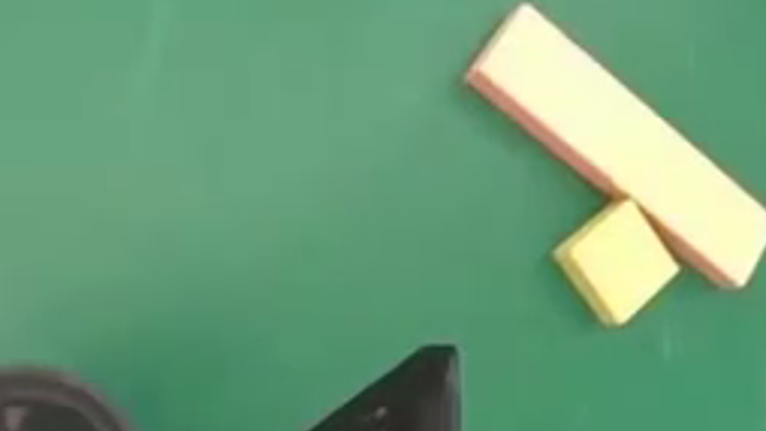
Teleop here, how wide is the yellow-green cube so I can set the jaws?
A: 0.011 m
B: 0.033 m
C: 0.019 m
B: 0.033 m
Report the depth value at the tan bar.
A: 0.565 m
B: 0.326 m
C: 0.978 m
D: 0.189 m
B: 0.326 m
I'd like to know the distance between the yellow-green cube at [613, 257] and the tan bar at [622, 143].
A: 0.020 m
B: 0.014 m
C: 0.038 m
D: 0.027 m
C: 0.038 m
